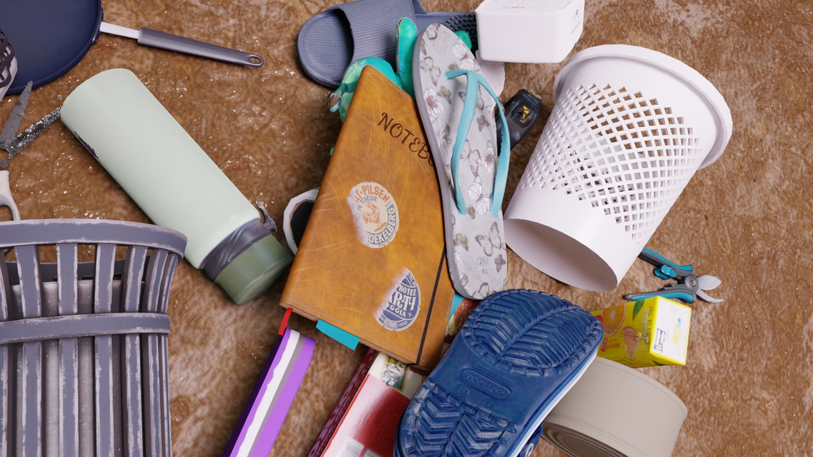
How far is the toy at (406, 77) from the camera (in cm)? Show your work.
Edge pixels: (330, 111), (468, 33)
Physical size across the line of sight ≈ 16.2 cm
Size in the image = √((468 - 330)² + (111 - 33)²) = 159 px
Focal length ≈ 580 px
Distance = focal length × physical size / size in the image = 580 × 16.2 / 159 = 59.1 cm
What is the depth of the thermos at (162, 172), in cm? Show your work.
Edge pixels: (80, 84), (274, 282)
Physical size across the line of sight ≈ 25.1 cm
Size in the image = √((274 - 80)² + (282 - 84)²) = 277 px
Distance = focal length × physical size / size in the image = 580 × 25.1 / 277 = 52.6 cm
